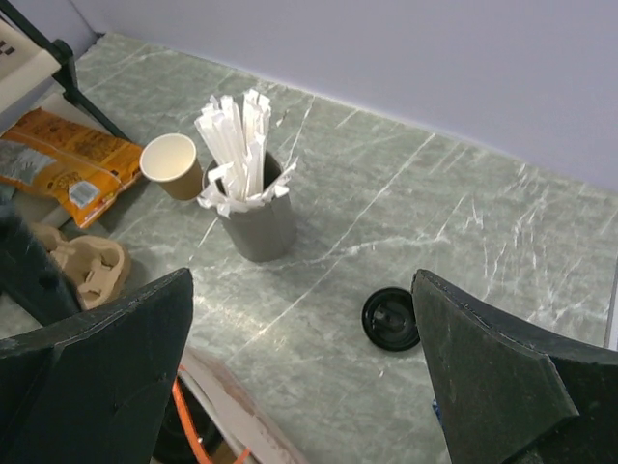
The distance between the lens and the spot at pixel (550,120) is 566 millimetres.
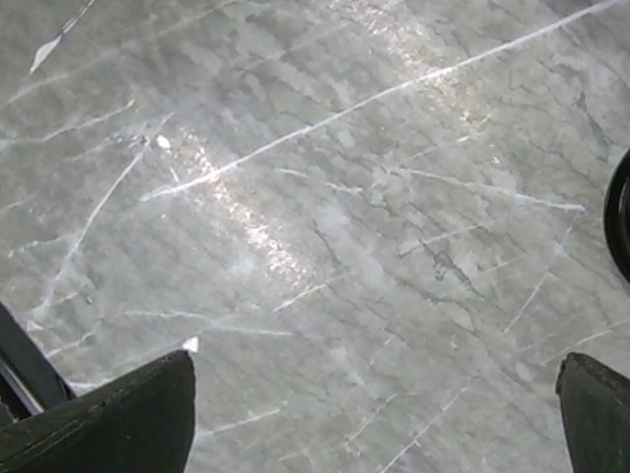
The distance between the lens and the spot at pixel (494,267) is 293 millimetres.
